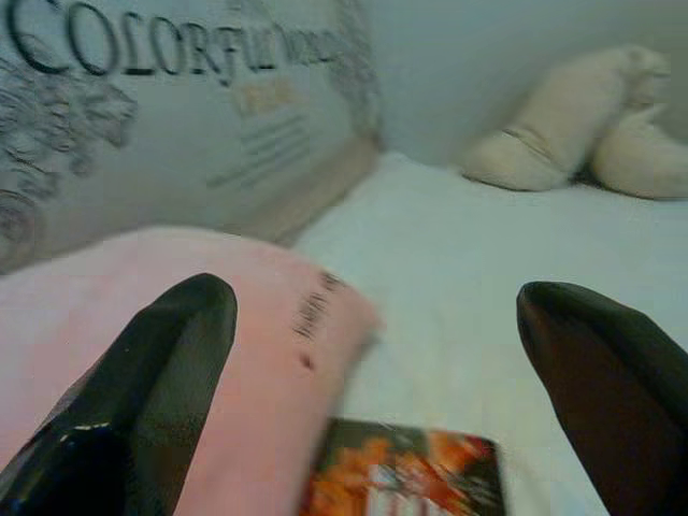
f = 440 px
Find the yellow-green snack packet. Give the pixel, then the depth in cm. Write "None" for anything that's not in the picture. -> None
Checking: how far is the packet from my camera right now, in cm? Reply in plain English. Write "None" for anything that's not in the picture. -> From where the picture was taken, the packet is about 24.0cm away.
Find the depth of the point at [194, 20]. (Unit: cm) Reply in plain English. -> The depth of the point at [194, 20] is 51.6cm.
